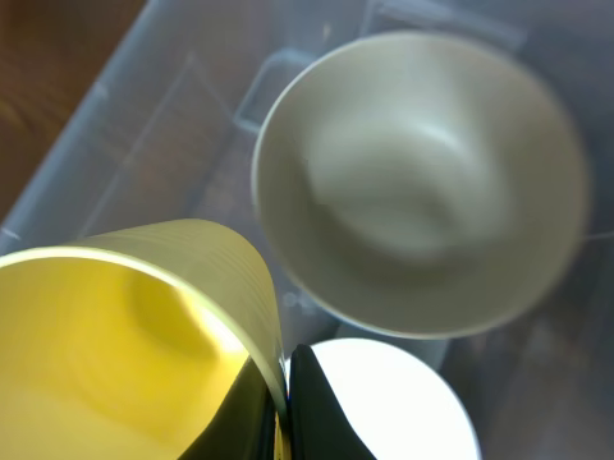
less depth (the spot at pixel (30, 152) vs the spot at pixel (348, 133)): The spot at pixel (348, 133).
the spot at pixel (82, 23) range from camera: 35.6 centimetres.
further back: the spot at pixel (383, 322) or the spot at pixel (347, 145): The spot at pixel (347, 145).
the spot at pixel (448, 378) depth value: 28.3 centimetres.
depth at the spot at pixel (473, 129): 25.1 centimetres.
the spot at pixel (30, 152) distance from the spot at pixel (82, 23): 12.8 centimetres.
